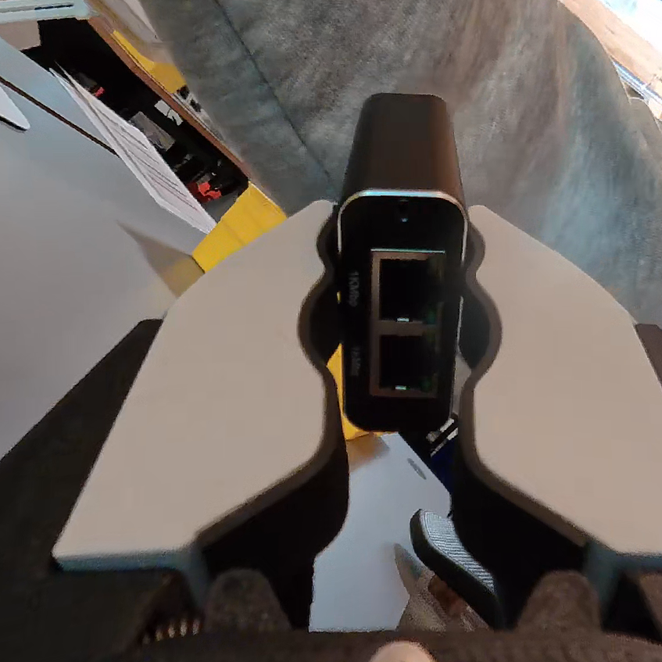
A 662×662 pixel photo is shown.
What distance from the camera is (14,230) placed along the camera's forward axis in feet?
1.273

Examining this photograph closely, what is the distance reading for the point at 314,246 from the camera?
0.110 meters

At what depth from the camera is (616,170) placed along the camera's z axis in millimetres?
209

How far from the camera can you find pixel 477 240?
0.110 meters

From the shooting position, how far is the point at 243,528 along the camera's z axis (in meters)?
0.070

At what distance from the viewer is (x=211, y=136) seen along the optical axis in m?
2.925

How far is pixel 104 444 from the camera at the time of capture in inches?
3.18

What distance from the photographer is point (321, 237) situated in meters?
0.113

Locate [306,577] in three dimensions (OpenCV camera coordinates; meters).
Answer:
(-0.008, 0.109, 0.306)

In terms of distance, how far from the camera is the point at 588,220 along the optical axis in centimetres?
21.6
